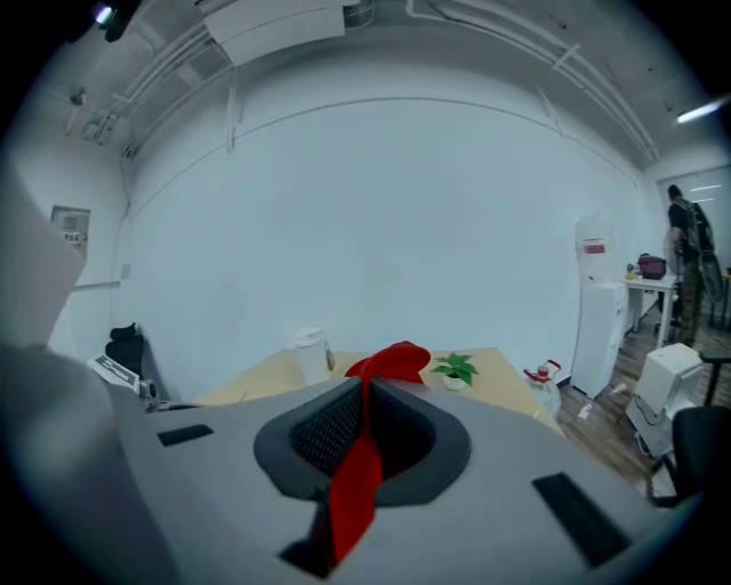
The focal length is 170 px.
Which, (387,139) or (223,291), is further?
(223,291)

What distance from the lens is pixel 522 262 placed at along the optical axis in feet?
2.535

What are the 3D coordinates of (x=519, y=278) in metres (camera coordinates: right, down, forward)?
(0.851, -0.078, 0.782)

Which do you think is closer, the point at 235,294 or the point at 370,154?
the point at 370,154

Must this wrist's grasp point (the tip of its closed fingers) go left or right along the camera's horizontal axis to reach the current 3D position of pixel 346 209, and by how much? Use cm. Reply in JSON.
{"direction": "left", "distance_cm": 9.2}

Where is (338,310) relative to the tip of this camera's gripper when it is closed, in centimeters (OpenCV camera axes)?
(-13.2, 3.6, 72.7)

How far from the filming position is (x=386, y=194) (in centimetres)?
77.1

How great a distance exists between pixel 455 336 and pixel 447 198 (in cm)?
70.8

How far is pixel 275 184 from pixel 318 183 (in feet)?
0.802

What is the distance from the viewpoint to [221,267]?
83.6 cm

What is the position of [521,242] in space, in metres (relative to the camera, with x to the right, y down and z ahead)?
(0.870, -0.279, 0.763)

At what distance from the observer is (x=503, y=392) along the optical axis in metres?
0.328

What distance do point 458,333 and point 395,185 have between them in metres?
0.812

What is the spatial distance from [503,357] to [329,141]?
1.257 m

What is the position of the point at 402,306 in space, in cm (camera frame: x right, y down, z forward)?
(17.1, 7.1, 82.2)

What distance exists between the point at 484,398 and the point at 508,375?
12.7 centimetres

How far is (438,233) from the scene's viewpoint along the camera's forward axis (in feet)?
2.560

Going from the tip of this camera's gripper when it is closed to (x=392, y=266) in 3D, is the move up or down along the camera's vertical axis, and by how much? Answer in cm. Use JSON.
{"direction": "up", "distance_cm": 17.3}

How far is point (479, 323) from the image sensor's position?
2.677ft

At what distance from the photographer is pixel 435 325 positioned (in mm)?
825

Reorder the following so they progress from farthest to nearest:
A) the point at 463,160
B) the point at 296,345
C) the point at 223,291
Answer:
1. the point at 223,291
2. the point at 463,160
3. the point at 296,345

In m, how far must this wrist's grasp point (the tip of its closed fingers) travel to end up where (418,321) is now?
0.771

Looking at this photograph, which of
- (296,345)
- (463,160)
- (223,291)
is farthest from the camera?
(223,291)

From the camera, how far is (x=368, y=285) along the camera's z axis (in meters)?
0.817

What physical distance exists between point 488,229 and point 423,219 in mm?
362

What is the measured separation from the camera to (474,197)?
751 mm

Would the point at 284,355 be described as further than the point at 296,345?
Yes
